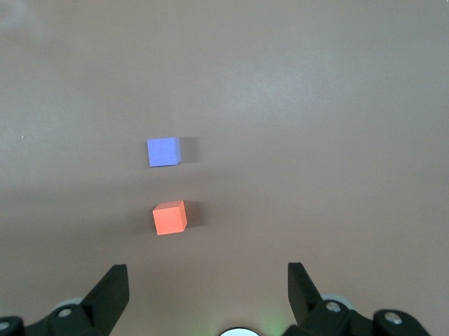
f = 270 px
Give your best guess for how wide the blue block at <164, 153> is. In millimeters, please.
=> 67
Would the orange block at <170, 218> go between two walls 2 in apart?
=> no
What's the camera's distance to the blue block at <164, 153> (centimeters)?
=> 59.8
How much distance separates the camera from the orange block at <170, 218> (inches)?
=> 24.4
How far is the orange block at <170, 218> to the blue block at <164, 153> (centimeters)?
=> 15.0
